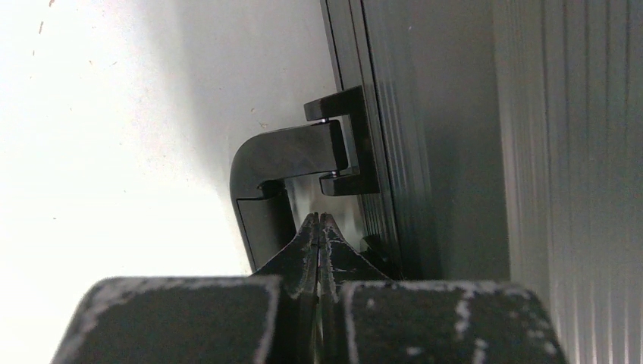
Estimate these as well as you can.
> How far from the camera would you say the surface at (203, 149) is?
Somewhere near 5.8 in.
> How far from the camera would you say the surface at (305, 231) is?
Somewhere near 4.7 in.
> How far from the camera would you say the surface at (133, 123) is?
Somewhere near 5.5 in.
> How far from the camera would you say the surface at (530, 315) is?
Somewhere near 1.2 in.
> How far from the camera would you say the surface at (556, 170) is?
Somewhere near 3.0 in.
